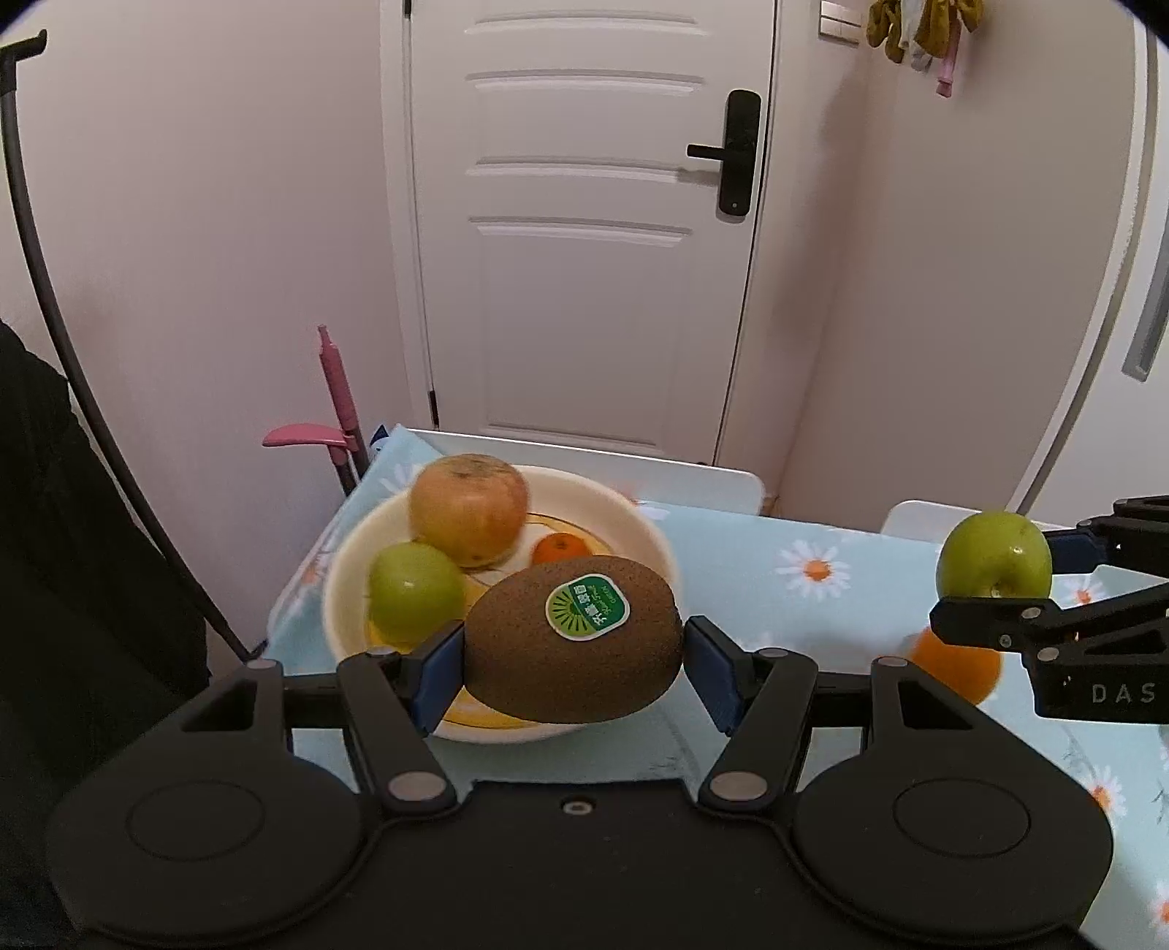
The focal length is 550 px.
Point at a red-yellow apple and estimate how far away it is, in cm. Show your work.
Pixel: (468, 508)
Opposite edges: (414, 481), (520, 534)
Apparent size = sqrt((520 - 414)^2 + (534 - 481)^2) = 119 px
Real size ≈ 7.0 cm
Depth = focal length * real size / apparent size = 550 * 7.0 / 119 = 32.4 cm
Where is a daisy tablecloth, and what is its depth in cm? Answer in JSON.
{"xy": [790, 600], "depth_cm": 33.4}
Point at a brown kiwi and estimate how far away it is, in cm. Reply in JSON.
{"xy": [578, 647], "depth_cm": 13.0}
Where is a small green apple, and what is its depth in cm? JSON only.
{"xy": [415, 593], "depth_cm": 27.0}
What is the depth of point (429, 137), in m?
0.973
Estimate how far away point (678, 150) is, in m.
0.927
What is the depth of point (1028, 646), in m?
0.120
